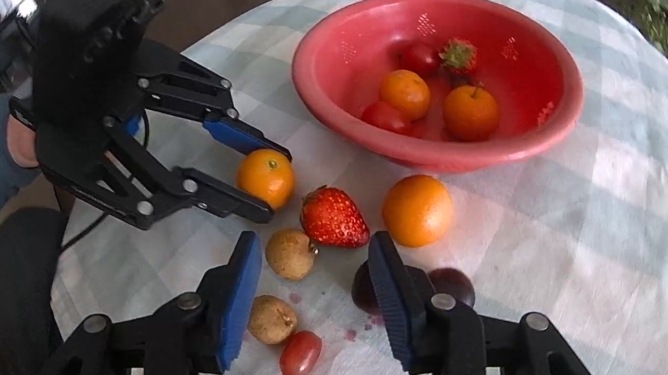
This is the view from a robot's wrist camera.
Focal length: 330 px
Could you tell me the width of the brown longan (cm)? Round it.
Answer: 3
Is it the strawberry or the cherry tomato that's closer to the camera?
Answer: cherry tomato
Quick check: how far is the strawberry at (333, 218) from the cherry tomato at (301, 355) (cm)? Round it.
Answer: 7
